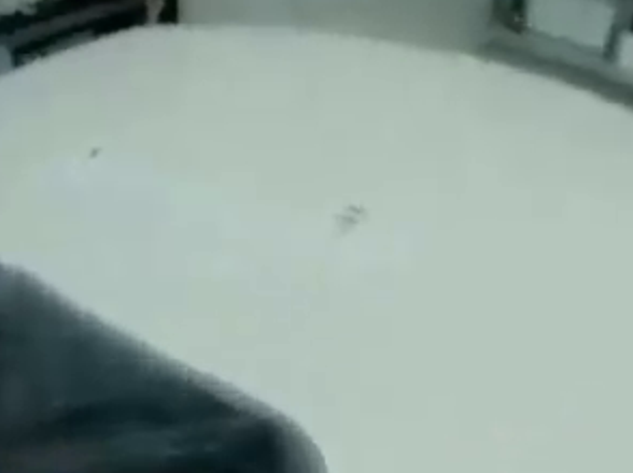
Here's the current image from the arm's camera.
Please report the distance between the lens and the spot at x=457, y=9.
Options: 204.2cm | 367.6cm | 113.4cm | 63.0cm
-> 204.2cm
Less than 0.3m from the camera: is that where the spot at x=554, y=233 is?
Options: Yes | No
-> Yes
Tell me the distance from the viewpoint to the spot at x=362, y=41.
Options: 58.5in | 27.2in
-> 27.2in
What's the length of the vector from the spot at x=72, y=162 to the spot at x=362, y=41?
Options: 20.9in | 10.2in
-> 20.9in
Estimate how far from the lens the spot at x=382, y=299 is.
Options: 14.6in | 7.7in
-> 7.7in
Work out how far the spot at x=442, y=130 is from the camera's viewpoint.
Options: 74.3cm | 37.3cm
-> 37.3cm
